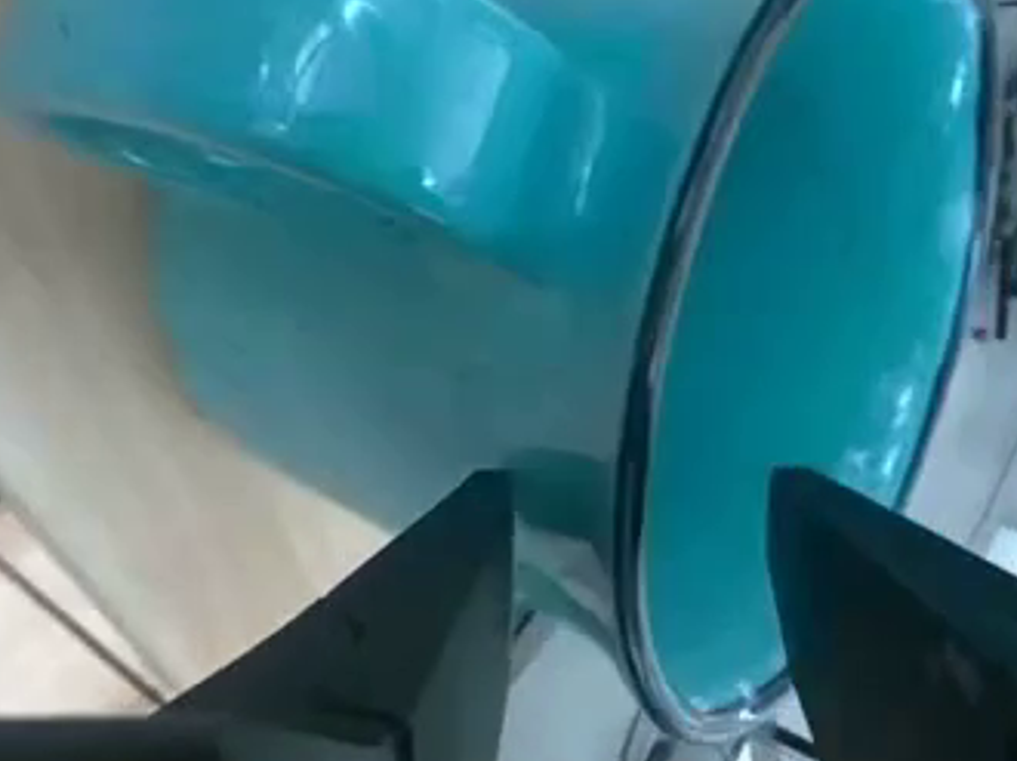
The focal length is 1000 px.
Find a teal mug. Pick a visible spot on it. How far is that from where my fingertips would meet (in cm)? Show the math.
Where the fingertips would meet: pixel (643, 499), depth ≈ 10.9 cm
Teal mug: pixel (565, 170), depth ≈ 10.0 cm
Forward = object depth - fingertip depth = 10.0 - 10.9 = -0.9 cm
Right of the fingertips ≈ -0.9 cm
Down from the fingertips ≈ -3.4 cm
Total distance = √(forward² + right² + down²) = √((-0.9)² + (-0.9)² + (-3.4)²) = 3.6 cm
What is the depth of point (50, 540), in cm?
15.5
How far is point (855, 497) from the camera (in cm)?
9.6
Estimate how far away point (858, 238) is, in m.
0.17
